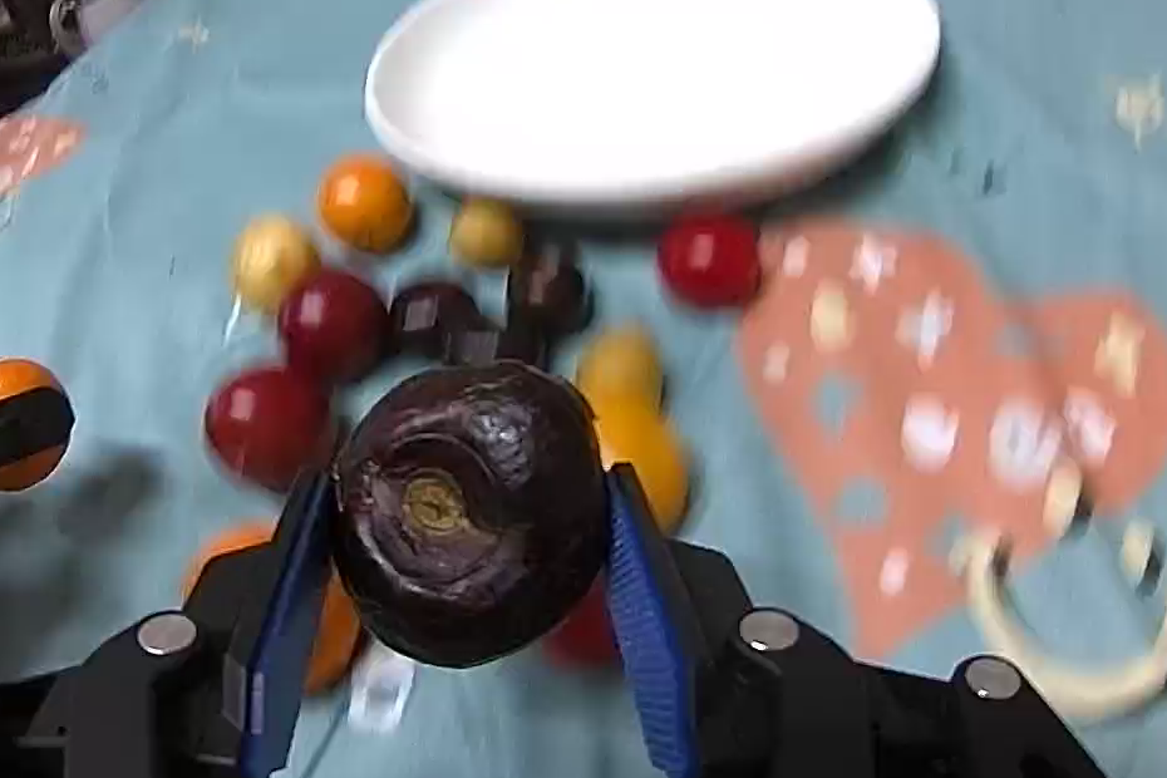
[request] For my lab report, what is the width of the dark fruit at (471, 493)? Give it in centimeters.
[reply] 3.9 centimetres
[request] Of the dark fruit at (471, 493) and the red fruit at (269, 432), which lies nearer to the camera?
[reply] the dark fruit
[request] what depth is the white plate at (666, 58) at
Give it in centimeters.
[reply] 34.0 centimetres
